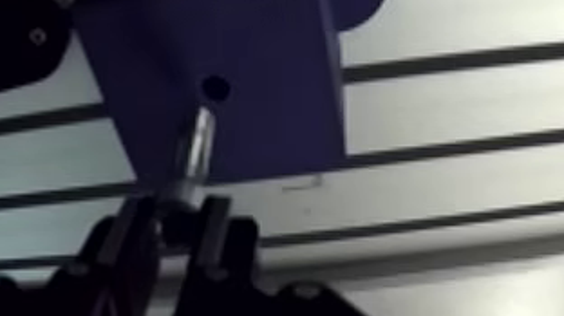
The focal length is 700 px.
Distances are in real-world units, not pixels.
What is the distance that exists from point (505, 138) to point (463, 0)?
0.272 ft

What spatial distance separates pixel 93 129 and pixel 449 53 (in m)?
0.167

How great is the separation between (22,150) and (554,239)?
0.287 meters

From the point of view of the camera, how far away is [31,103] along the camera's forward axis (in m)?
0.311

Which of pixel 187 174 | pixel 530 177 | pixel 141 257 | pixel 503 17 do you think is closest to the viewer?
pixel 141 257

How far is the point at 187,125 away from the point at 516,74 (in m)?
0.162

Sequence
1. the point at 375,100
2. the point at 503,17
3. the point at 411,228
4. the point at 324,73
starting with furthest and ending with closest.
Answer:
the point at 411,228
the point at 375,100
the point at 503,17
the point at 324,73

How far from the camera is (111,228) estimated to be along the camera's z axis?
16.2cm

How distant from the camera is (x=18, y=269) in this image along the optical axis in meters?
0.391

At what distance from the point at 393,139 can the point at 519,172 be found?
6.9 centimetres

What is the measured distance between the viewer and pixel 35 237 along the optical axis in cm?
37.0

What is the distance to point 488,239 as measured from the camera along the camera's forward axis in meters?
0.365

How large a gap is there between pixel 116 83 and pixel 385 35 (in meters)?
0.120

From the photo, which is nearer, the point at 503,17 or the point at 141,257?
the point at 141,257

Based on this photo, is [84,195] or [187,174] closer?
[187,174]

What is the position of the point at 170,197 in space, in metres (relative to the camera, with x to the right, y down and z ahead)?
(-0.027, 0.010, 0.170)

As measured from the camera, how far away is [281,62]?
0.209m

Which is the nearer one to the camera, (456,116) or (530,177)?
(456,116)

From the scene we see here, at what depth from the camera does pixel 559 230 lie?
360 millimetres

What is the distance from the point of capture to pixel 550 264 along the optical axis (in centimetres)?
36.4

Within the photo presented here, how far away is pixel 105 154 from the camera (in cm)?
33.0

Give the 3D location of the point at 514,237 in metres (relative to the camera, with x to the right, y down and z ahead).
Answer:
(0.127, 0.044, 0.365)

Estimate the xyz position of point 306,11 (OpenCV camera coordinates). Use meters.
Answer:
(0.007, -0.042, 0.197)
